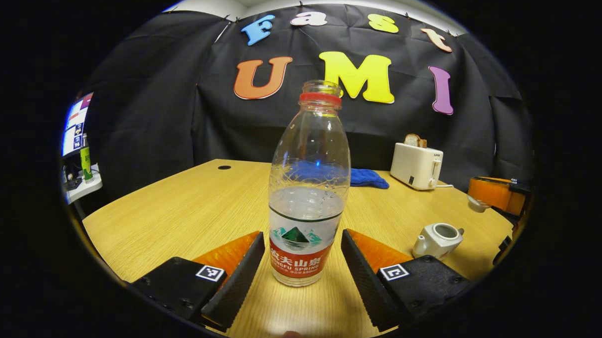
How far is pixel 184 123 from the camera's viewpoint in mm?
609

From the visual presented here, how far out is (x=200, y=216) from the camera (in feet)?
0.79

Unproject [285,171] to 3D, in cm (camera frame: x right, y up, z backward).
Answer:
(-1.0, -0.2, -10.2)

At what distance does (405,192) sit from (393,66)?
2.069 feet

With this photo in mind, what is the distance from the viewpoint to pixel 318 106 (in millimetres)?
100

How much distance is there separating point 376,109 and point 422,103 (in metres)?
0.25

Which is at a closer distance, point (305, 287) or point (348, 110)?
point (305, 287)

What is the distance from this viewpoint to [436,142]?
0.54 meters

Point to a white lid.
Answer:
(476, 204)

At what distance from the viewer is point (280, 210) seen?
10.6 cm

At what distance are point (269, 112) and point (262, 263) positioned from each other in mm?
616

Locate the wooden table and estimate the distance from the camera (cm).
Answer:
[187, 211], 24.5 cm

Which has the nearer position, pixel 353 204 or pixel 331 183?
pixel 331 183

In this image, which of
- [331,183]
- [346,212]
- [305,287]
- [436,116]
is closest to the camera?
[331,183]

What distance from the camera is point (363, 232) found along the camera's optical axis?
0.748ft

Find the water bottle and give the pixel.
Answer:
(308, 186)

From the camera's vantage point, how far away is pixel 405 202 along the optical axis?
1.080 feet

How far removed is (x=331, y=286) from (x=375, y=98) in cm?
68.6

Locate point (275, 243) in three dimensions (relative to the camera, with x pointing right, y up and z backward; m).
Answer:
(-0.021, -0.070, -0.117)

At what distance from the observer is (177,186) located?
1.139 ft

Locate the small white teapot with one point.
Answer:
(436, 239)
